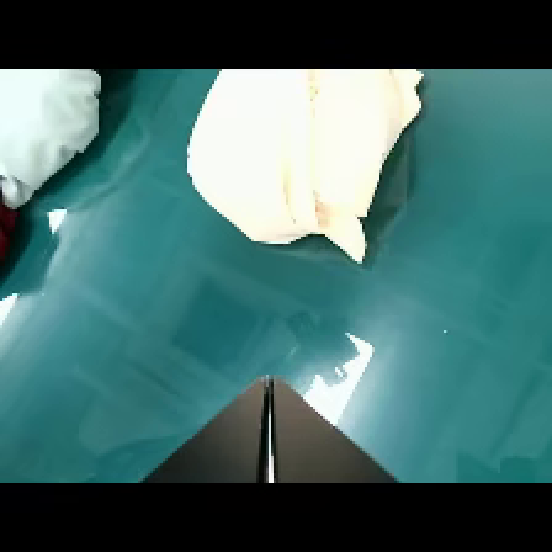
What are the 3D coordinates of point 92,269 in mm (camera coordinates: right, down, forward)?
(-165, -42, 637)

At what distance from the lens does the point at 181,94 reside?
65.0 centimetres

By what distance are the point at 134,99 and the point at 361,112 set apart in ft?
1.069

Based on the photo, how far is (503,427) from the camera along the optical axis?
0.430 meters

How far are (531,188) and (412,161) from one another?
0.102 metres

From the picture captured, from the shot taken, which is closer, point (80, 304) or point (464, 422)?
point (464, 422)

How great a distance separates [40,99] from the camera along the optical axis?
63.5 cm

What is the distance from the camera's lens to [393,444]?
460mm

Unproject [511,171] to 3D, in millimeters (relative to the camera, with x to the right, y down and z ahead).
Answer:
(229, -115, 478)

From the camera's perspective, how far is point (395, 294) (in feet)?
1.610

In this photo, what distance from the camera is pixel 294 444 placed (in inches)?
4.70

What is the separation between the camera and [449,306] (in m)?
0.470

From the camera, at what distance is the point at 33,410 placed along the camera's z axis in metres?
0.618

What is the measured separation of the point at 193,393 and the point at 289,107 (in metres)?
0.274

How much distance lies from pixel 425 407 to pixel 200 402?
204 mm

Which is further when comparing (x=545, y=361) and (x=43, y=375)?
(x=43, y=375)

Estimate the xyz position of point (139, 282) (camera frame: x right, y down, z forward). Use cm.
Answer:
(-10.7, -2.7, 60.6)

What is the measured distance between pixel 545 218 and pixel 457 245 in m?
0.069

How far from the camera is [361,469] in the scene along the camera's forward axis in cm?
10.7

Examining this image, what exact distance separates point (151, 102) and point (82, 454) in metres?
0.406
